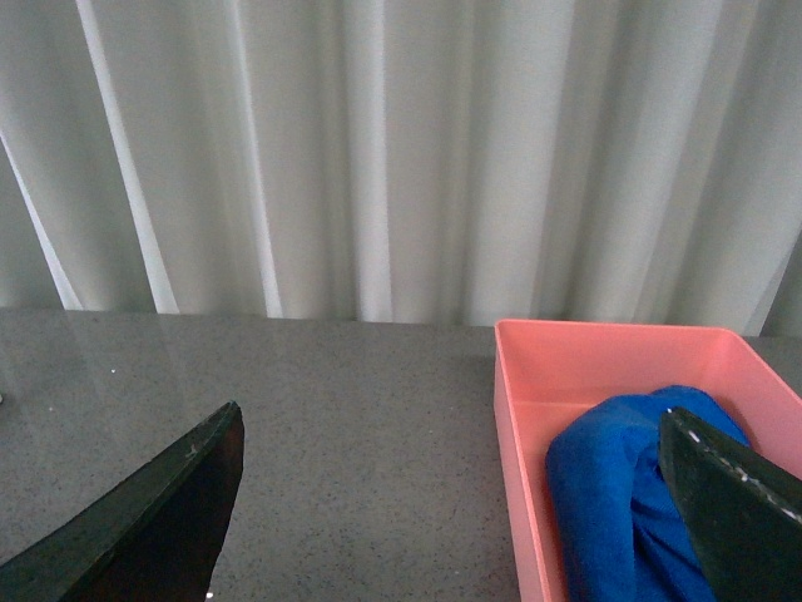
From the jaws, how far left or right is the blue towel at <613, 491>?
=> 0.144 m right
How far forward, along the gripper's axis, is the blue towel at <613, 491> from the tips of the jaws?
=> About 0.166 m
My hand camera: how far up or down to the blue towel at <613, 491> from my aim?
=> 0.222 m down
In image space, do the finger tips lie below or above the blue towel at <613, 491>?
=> Above
